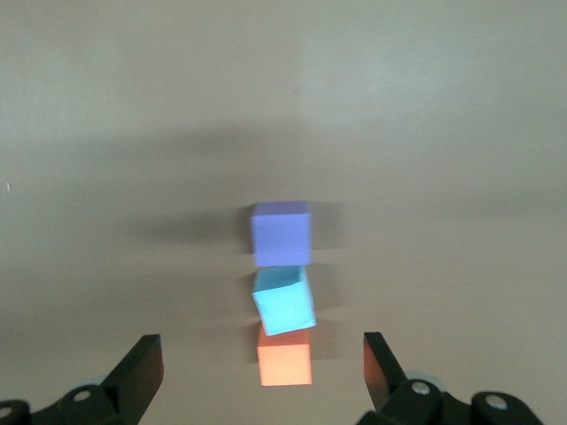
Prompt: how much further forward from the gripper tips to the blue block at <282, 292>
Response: about 9.0 inches

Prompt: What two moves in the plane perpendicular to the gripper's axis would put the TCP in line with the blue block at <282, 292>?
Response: right by 0.3 inches; down by 2.3 inches

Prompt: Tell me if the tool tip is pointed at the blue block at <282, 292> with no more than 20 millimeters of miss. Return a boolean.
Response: false

